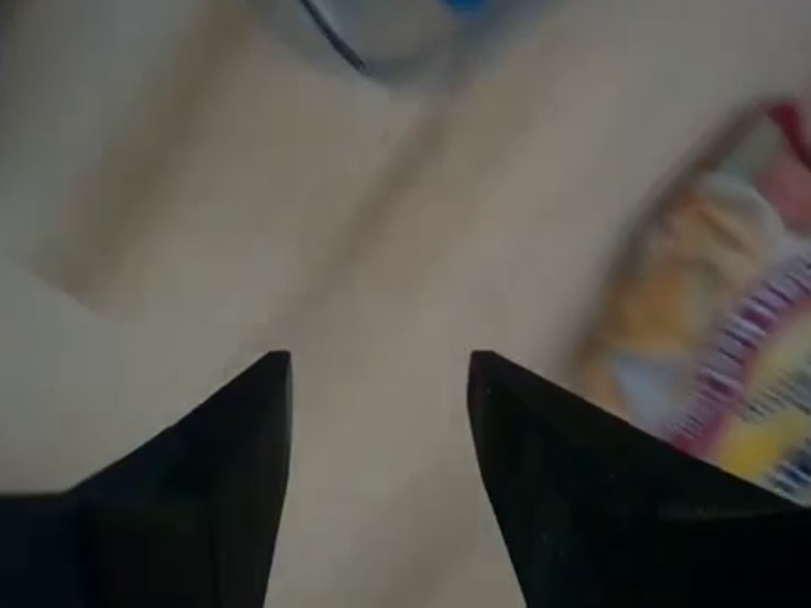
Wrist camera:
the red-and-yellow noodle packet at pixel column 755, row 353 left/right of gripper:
right
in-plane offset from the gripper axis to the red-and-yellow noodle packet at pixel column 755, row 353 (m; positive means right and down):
0.151, 0.051
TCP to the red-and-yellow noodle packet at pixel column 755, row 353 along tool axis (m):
0.110
